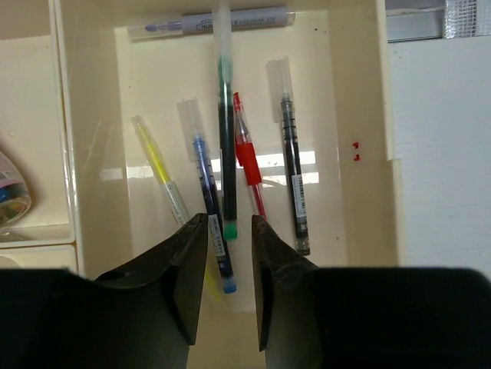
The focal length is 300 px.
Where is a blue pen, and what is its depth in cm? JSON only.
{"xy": [188, 108], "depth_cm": 22.0}
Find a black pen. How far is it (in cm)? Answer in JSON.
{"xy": [278, 68], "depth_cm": 21.8}
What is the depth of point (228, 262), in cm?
21.7
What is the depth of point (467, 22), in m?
0.225
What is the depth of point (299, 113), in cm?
21.9
